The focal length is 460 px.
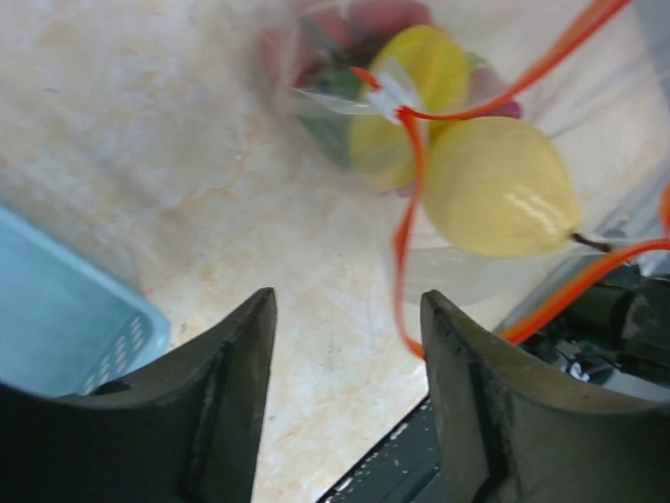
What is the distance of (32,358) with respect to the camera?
294 mm

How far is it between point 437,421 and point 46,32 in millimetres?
317

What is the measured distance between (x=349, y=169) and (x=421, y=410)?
224 mm

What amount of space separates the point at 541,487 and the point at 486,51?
1.370ft

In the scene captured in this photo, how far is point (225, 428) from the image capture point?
0.09 m

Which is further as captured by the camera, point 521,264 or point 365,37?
point 521,264

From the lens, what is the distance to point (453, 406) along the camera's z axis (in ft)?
0.34

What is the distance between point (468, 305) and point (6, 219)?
1.157ft

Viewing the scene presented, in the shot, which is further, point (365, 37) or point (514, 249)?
point (365, 37)

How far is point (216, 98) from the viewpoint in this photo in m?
0.32

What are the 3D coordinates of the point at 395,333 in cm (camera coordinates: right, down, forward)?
(5.2, 7.1, 39.6)

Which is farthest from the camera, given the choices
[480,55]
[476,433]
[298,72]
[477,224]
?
[480,55]

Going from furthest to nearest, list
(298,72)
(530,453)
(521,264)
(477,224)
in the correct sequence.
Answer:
(521,264) > (298,72) > (477,224) > (530,453)

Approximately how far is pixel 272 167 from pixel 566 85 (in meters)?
0.31

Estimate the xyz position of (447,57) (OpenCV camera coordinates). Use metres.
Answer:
(0.060, -0.103, 0.237)

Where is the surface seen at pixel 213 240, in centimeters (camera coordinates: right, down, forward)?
(-8.8, -0.8, 33.1)

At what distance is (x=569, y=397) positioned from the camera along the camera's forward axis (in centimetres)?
6.5

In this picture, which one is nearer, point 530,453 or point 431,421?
point 530,453

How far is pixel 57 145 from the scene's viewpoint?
29.0 cm

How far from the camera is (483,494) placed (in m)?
0.08

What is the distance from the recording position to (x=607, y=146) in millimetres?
473

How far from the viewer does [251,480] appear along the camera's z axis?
0.386 feet

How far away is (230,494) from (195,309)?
0.25 m
